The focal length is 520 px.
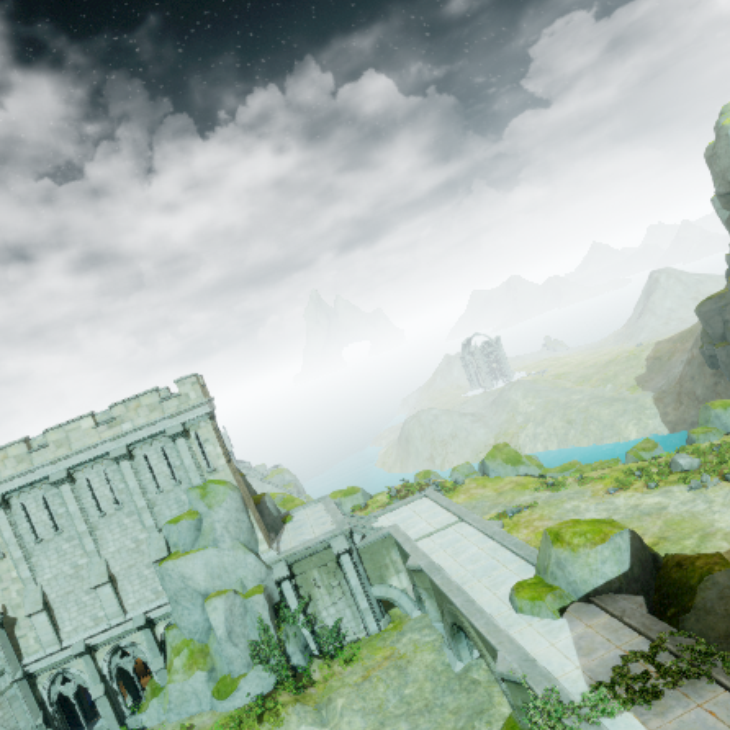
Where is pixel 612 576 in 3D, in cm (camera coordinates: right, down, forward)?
(789, 689, 1711)

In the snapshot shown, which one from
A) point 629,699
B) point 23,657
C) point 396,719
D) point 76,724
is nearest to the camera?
point 629,699

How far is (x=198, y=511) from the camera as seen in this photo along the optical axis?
26965mm

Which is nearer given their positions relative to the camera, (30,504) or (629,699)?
(629,699)

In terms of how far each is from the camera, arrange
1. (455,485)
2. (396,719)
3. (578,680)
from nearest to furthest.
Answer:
(578,680), (396,719), (455,485)

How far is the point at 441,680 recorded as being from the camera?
23261 mm

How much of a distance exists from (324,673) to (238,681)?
4460 millimetres

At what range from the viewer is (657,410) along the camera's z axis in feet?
216

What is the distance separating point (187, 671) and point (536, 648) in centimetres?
1814

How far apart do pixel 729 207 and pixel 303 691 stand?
157 ft

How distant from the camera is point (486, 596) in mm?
19702

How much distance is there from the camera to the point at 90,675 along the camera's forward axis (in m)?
25.5

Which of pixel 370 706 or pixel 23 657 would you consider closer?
pixel 370 706

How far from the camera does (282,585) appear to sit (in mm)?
27460

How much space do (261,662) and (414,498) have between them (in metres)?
13.3

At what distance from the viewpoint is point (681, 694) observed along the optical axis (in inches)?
499

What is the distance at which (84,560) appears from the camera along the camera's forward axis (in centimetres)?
2619

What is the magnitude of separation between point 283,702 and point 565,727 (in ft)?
50.4

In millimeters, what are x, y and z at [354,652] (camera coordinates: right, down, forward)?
(-648, 15502, 27413)

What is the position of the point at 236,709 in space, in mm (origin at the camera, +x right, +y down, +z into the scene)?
(-5860, 15665, 22654)

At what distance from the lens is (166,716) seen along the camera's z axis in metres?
25.1

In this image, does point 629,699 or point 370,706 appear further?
point 370,706

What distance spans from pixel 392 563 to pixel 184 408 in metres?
14.5
